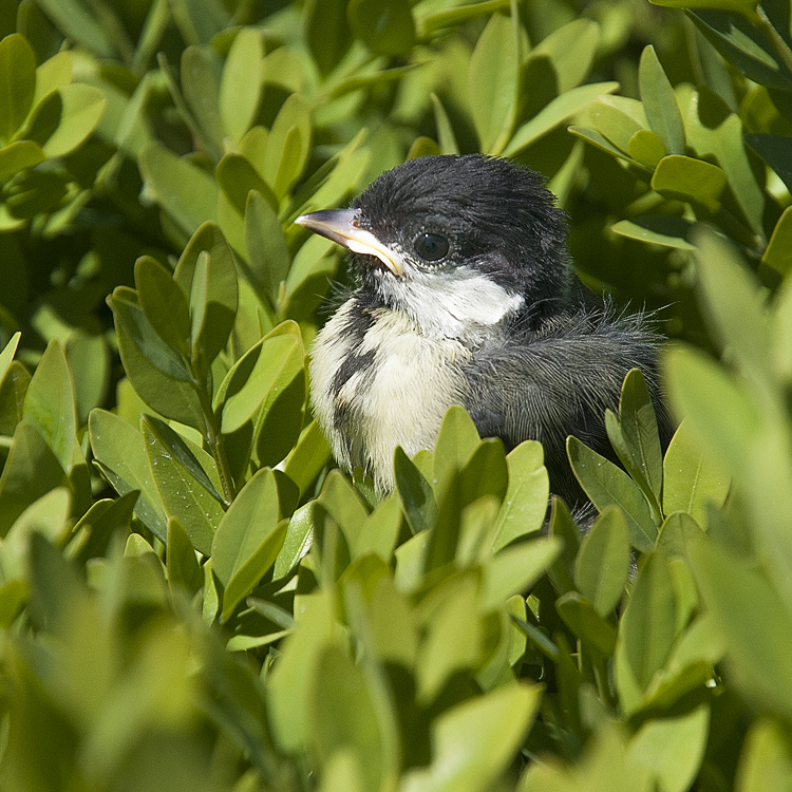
**Question:** quick q: the glossy leaf seen at (644, 630) under 110 mm from the cam? Return a boolean.
**Answer:** false

**Question:** quick q: pixel (493, 580) under 260 mm from the cam? Return a boolean.
**Answer:** true

**Question:** quick q: the green leaf seen at (731, 303) under 100 mm from the cam? Return a boolean.
**Answer:** false

**Question:** quick q: pixel (237, 401) under 430 mm from the cam? Return a boolean.
**Answer:** true

**Question:** quick q: pixel (142, 608) under 300 mm from the cam? Return a boolean.
**Answer:** true

**Question:** quick q: pixel (702, 422) under 300 mm from the cam? Return a boolean.
**Answer:** true

